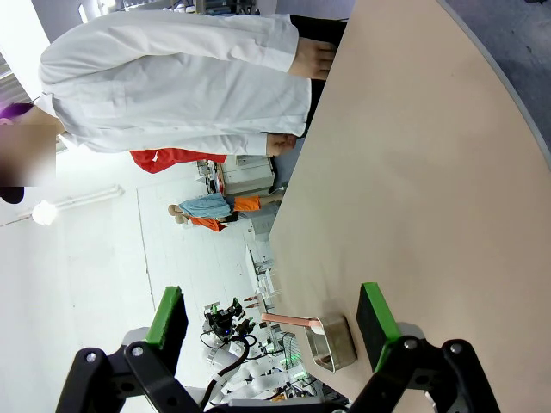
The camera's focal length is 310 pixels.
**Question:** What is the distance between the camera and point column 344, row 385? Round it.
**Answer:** around 27 inches

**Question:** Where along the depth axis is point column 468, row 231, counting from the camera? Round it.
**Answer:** around 10 inches

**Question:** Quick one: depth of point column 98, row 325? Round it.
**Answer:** around 157 inches

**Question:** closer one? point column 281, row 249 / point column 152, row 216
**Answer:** point column 281, row 249

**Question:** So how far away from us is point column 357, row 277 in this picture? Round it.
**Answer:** around 21 inches

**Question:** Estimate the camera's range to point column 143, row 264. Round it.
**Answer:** around 178 inches

